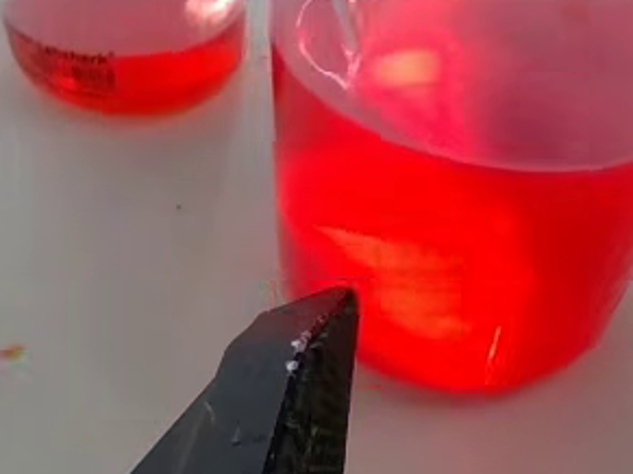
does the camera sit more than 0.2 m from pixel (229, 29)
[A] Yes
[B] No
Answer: [A]
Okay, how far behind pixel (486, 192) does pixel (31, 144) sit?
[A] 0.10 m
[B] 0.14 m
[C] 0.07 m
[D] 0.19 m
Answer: [A]
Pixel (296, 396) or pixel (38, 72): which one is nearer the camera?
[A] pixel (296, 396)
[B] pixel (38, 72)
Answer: [A]
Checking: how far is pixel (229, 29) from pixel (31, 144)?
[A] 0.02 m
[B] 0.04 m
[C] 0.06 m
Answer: [C]
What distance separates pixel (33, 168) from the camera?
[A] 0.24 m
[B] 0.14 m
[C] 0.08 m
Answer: [A]
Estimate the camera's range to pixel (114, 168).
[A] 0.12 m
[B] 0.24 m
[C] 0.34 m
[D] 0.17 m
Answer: [B]
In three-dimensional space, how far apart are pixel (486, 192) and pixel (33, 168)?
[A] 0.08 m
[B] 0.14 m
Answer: [B]
